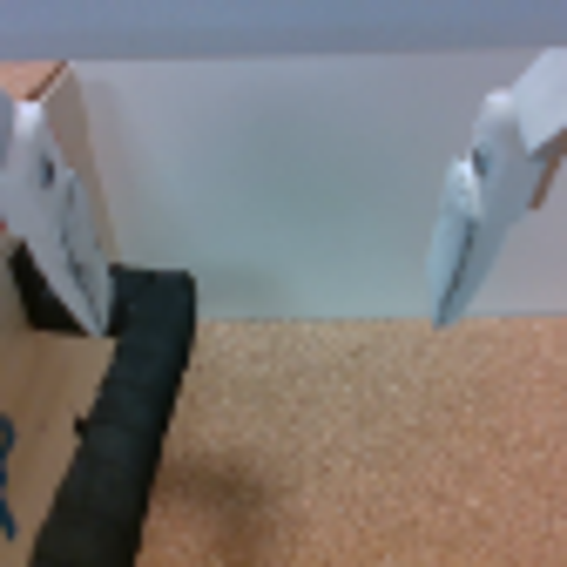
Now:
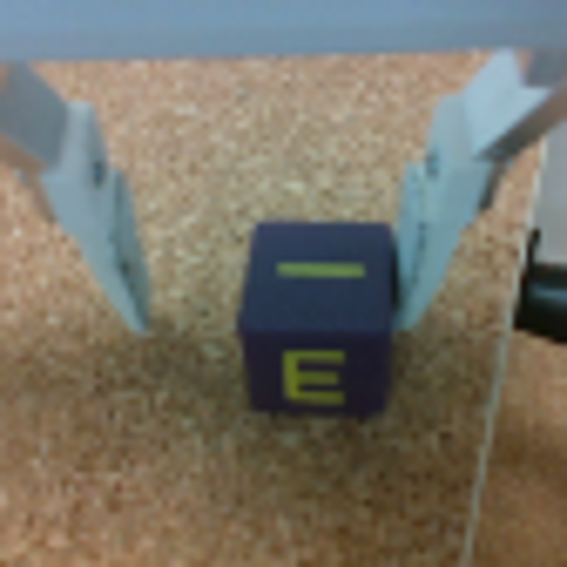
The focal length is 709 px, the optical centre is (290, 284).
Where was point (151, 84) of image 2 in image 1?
out of view
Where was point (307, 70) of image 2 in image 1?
out of view
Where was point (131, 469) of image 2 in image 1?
out of view
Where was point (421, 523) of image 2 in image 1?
out of view
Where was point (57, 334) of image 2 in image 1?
out of view
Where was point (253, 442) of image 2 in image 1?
out of view
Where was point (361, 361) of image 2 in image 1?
out of view
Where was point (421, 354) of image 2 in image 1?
out of view
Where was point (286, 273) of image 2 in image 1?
out of view
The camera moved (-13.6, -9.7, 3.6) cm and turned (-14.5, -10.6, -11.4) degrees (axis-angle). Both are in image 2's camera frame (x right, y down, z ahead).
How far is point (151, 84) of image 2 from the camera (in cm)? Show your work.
In image 1: out of view, so can't triangulate
Depth ~ 28.0 cm
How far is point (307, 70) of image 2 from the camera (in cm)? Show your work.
In image 1: out of view, so can't triangulate
Depth ~ 28.5 cm
